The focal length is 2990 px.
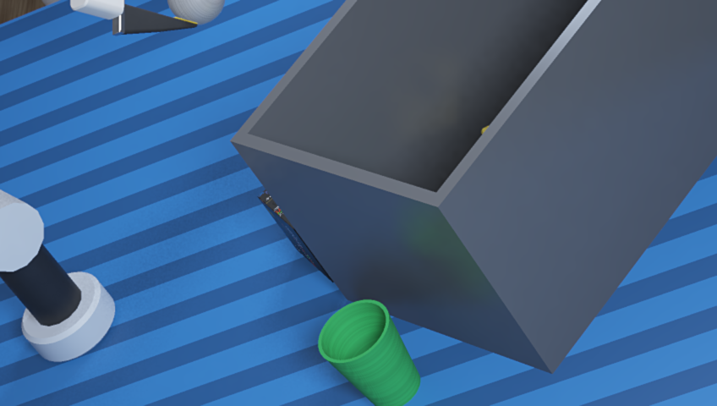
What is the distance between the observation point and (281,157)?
2.513 m

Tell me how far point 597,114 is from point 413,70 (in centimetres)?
24.9

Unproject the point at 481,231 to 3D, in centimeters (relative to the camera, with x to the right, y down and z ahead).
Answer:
(9.9, 2.3, 241.5)

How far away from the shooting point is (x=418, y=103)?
105.78 inches

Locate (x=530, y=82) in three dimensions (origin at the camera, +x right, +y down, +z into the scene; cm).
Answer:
(14.0, -9.8, 242.4)

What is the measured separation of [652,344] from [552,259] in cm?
10.9

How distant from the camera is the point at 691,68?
2.546 m

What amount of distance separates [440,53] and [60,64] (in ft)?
2.003

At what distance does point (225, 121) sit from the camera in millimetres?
2960

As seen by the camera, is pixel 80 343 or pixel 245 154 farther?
pixel 80 343

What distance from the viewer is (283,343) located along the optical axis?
2698 mm

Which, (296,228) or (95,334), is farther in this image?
(95,334)

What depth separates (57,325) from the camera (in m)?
2.813

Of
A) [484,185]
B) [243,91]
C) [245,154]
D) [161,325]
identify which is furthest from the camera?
[243,91]

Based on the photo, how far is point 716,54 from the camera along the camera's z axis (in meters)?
2.564

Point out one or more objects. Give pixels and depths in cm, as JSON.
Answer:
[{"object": "cup", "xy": [370, 353], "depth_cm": 251.5}]

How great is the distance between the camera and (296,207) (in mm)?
2588

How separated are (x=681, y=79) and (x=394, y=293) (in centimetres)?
31.1
